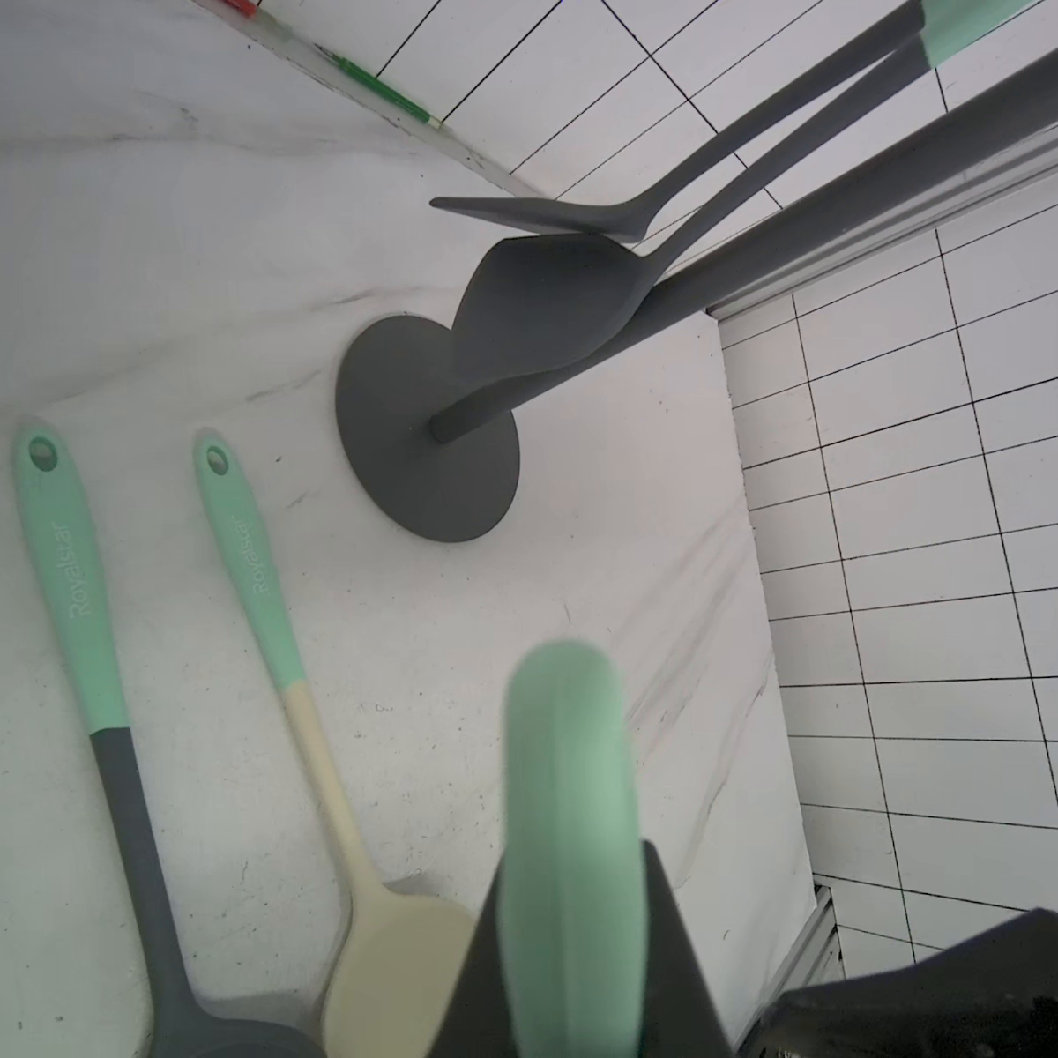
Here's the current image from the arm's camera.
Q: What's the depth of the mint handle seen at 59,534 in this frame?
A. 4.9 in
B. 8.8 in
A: B
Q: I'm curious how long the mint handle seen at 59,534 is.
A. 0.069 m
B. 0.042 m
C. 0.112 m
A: C
